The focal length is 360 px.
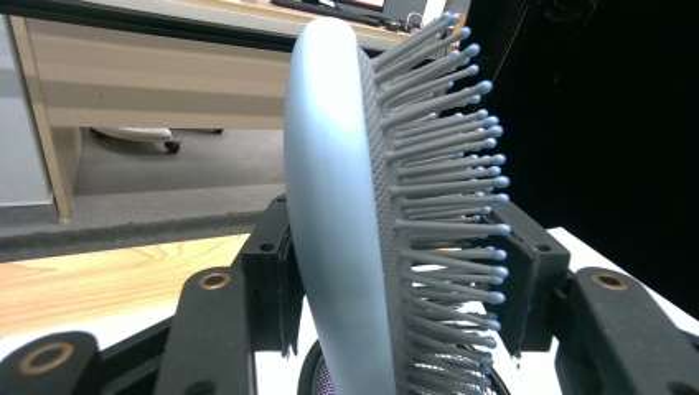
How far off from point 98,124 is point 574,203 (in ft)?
5.269

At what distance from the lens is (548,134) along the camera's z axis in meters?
1.327

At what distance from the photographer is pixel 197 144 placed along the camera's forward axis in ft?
5.944

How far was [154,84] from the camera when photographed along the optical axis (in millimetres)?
1096

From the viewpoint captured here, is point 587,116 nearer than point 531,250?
No

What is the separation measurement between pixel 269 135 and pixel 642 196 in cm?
172.6

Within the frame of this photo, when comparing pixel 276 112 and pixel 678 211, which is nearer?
pixel 678 211

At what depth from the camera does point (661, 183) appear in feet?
3.308

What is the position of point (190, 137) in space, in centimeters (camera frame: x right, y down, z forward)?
(-82.4, -30.9, 185.0)

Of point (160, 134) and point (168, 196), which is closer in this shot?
point (168, 196)

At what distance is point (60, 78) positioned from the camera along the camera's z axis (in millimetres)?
984

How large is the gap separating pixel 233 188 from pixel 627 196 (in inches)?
56.44

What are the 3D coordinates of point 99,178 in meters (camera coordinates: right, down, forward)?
(-0.977, -0.071, 1.389)

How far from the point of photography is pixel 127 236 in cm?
117.1

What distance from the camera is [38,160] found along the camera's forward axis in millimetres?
1045

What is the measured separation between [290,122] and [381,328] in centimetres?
4.3

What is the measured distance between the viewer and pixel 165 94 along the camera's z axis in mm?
1127

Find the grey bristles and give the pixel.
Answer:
(449, 165)
